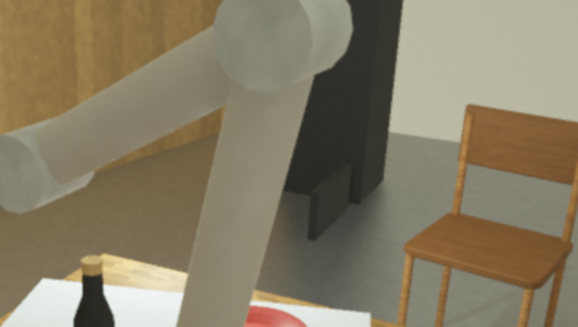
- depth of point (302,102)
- about 73.0 cm
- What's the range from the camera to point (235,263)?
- about 77.3 cm
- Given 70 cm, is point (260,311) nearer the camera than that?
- no
